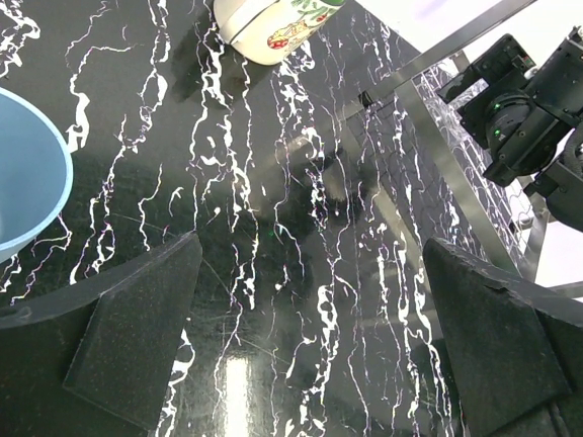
Determine the left-right offset of the small light-blue cup near (30, 158) from the fingertips. I need it in inches. Format: JSON Positive means right.
Answer:
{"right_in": -5.6}
fingertips to the small light-blue cup near (30, 158), forward component along the tool axis only (inches)? Format: JSON
Answer:
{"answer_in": 2.3}
